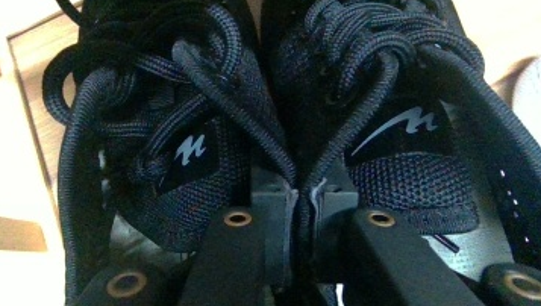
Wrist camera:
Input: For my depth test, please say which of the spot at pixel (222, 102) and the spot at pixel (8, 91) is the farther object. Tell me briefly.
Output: The spot at pixel (8, 91) is further.
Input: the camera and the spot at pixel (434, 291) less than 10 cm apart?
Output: Yes
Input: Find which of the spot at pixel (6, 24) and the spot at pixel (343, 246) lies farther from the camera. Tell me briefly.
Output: I'd go with the spot at pixel (6, 24).
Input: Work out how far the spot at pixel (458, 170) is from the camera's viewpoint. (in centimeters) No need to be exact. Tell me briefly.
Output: Looks like 9 cm.
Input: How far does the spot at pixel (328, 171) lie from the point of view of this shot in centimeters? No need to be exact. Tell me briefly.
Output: Somewhere near 9 cm.
